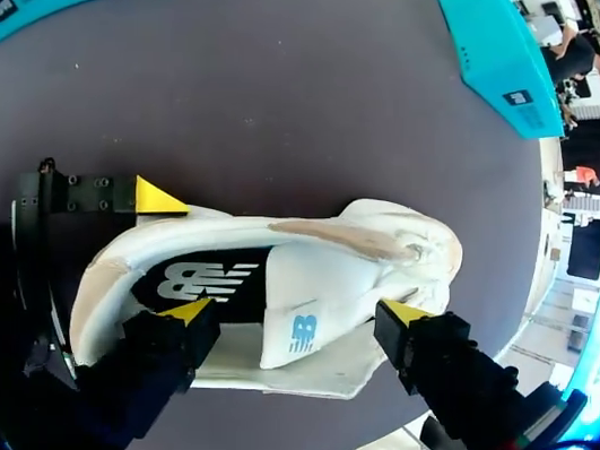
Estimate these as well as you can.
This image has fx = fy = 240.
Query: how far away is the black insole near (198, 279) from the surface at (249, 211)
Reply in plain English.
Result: The distance of the surface at (249, 211) from the black insole near (198, 279) is about 7 centimeters.
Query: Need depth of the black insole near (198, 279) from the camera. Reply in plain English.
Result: Relative to the camera, the black insole near (198, 279) sits at a depth of 13 centimeters.
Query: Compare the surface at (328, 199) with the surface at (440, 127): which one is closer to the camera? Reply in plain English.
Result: In this photo, of the surface at (328, 199) and the surface at (440, 127), the one closer to the camera is the surface at (328, 199).
